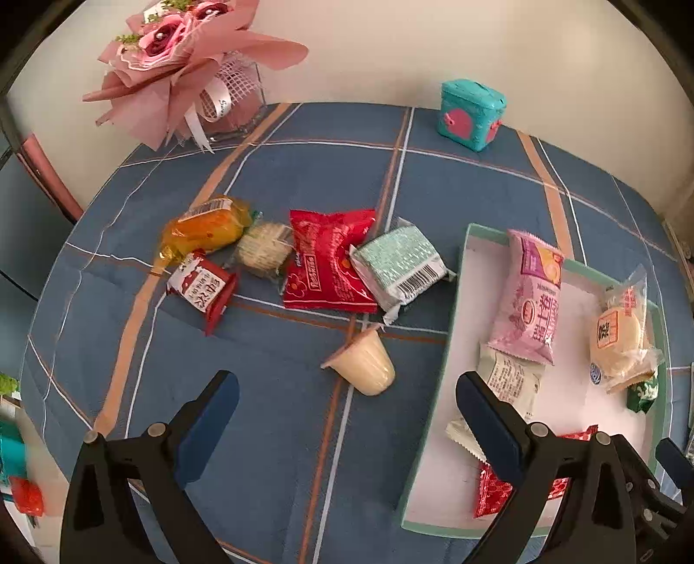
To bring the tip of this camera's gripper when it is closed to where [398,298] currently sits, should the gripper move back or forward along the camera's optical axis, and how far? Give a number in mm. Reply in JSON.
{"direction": "forward", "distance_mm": 45}

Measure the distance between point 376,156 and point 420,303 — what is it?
195 millimetres

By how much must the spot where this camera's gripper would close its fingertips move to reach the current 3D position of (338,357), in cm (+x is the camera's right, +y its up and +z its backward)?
(-0.4, -0.1, -2.6)

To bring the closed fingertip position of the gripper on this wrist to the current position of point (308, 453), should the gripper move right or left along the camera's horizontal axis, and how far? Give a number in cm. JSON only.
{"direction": "left", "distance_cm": 2.6}

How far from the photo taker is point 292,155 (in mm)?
304

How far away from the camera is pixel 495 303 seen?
0.198 metres

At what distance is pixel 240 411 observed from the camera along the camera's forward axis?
0.178 meters

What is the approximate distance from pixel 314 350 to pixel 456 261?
5.62 inches

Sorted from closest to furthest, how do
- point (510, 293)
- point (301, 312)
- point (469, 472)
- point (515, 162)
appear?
1. point (469, 472)
2. point (510, 293)
3. point (301, 312)
4. point (515, 162)

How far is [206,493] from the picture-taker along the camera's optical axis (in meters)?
0.146

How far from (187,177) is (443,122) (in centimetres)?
37.9

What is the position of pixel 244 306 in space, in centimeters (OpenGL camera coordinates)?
(-8.7, -0.7, -21.6)

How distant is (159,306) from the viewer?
0.728 ft

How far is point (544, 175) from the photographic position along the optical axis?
0.269m

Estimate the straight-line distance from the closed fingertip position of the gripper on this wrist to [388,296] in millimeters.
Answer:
68

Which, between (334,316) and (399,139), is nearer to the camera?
(334,316)

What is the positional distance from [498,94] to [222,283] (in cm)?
40.8

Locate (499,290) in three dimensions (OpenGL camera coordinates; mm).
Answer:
(131, 7, -202)

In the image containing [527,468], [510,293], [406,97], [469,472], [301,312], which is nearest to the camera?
[527,468]

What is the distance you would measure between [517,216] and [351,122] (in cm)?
26.9

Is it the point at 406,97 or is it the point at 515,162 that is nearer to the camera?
the point at 515,162

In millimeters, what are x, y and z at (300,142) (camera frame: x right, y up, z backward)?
(-63, 213, -317)

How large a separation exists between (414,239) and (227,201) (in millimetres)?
173

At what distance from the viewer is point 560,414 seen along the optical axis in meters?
0.150

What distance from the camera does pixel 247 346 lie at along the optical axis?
20.1 centimetres

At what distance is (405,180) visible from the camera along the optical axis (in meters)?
0.266
